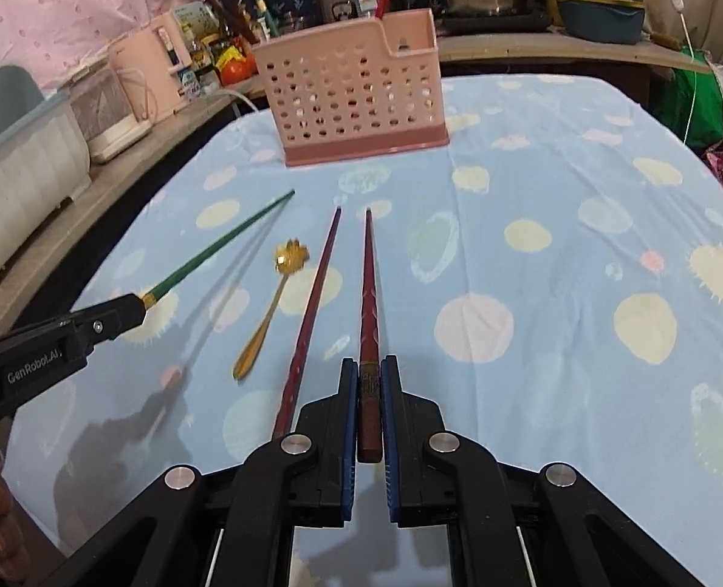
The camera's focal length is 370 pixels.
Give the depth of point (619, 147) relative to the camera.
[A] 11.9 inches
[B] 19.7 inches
[A] 11.9 inches
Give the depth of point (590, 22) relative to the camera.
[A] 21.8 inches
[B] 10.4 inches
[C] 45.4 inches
[A] 21.8 inches
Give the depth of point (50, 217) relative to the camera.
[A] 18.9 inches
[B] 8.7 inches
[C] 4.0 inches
[A] 18.9 inches
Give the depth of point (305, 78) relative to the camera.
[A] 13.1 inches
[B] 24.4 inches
[A] 13.1 inches
